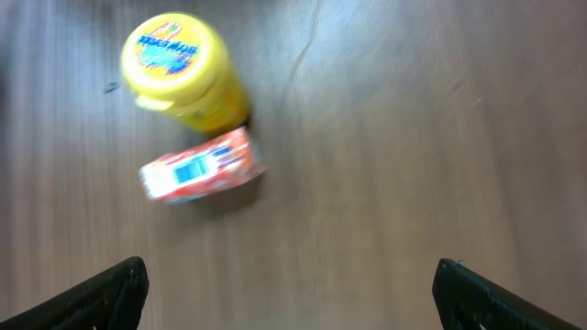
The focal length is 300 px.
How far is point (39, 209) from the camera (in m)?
0.258
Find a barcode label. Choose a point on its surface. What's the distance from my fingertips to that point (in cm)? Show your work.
Where the fingertips would meet: pixel (290, 273), depth ~ 9.5 cm
Barcode label: pixel (190, 170), depth ~ 20.1 cm
Forward = object depth - fingertip depth = 20.1 - 9.5 = 10.6 cm
Right of the fingertips ~ -6.8 cm
Down from the fingertips ~ -3.0 cm
Total distance = sqrt(forward**2 + right**2 + down**2) = sqrt(10.6**2 + (-6.8)**2 + (-3.0)**2) = 12.9 cm
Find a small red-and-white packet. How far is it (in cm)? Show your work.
Position in the image: (215, 166)
Opposite edges: (146, 190), (253, 151)
Apparent span = sqrt((253 - 146)**2 + (190 - 151)**2) = 114 px
Real span ~ 7.8 cm
Distance from the camera = focal length * real span / apparent span = 300 * 7.8 / 114 = 20.5 cm
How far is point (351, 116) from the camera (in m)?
0.246
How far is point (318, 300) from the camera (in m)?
0.235
